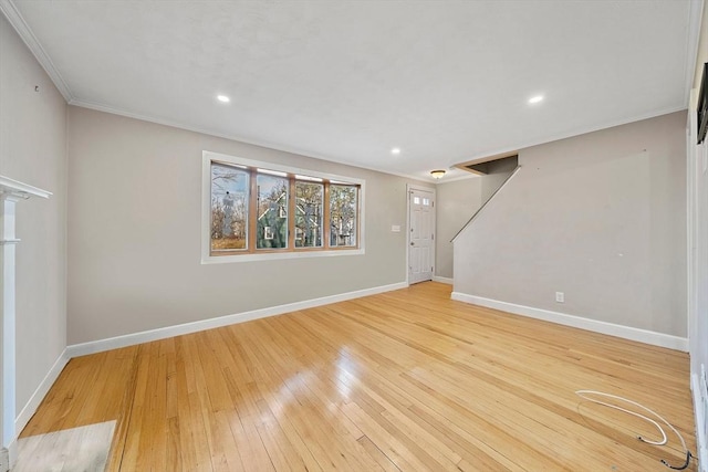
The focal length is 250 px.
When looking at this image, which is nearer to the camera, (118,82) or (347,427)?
(347,427)

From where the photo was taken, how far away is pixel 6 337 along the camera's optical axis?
1.24 m

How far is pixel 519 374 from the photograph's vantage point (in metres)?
2.15

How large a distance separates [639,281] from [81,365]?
5718 mm

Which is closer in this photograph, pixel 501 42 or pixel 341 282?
pixel 501 42

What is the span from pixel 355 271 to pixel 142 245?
10.1 feet

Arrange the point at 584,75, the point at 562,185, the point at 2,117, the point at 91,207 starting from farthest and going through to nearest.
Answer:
1. the point at 562,185
2. the point at 91,207
3. the point at 584,75
4. the point at 2,117

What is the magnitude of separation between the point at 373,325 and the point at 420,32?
2.98 meters

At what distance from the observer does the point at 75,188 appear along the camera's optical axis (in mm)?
2412

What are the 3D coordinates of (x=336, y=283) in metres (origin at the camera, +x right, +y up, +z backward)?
(-0.30, -0.83, -4.41)

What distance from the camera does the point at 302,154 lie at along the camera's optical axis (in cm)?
392

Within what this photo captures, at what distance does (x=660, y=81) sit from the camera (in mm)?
2104

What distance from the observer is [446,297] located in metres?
4.68

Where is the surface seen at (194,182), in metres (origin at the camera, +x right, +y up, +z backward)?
(-1.93, 0.64, -3.03)

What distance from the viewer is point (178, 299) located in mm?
2932

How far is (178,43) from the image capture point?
169 cm

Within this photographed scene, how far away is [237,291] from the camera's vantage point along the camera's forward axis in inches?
132

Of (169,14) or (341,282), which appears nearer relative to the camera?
(169,14)

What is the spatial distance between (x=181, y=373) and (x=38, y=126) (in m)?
2.17

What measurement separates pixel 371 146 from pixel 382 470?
346cm

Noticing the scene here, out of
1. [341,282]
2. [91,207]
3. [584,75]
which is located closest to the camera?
[584,75]

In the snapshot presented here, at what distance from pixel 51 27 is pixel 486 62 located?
287cm

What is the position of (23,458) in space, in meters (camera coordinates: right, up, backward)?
(-1.78, -1.20, -1.35)
